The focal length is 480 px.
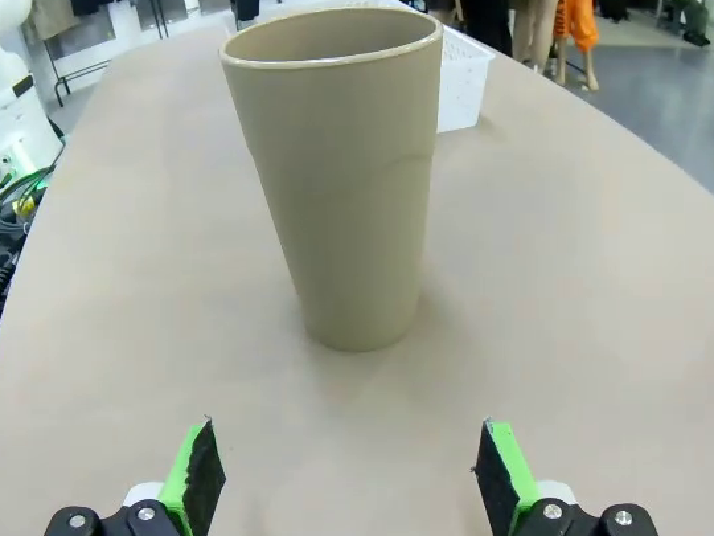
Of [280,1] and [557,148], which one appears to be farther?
[280,1]

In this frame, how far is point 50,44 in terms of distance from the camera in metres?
3.092

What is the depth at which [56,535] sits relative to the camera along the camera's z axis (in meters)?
0.072

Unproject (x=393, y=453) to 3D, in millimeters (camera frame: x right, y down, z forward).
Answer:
(17, 86, 213)

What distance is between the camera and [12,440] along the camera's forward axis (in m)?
0.222

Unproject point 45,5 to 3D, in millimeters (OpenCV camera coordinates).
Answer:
(-2357, -2050, 2734)

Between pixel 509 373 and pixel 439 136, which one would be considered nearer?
pixel 509 373

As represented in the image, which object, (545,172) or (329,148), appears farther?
(545,172)

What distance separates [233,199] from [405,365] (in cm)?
21.1

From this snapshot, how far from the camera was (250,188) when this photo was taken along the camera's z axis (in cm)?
38.8

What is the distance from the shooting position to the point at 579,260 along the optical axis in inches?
11.69

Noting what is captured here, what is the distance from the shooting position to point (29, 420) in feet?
0.766

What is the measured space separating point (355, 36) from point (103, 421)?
0.787 ft

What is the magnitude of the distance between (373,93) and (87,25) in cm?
417.9

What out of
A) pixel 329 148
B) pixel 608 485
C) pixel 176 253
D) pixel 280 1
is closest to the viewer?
pixel 329 148

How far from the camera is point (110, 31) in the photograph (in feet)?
10.657

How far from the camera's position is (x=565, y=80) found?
9.040 ft

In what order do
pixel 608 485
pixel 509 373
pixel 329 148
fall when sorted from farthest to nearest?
pixel 509 373 → pixel 608 485 → pixel 329 148

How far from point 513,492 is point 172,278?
27.5 centimetres

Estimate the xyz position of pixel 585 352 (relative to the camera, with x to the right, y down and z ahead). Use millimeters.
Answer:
(127, 46, 244)

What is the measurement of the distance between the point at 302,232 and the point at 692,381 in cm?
22.8

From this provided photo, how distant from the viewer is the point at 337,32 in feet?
0.675

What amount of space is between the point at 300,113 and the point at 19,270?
331 millimetres
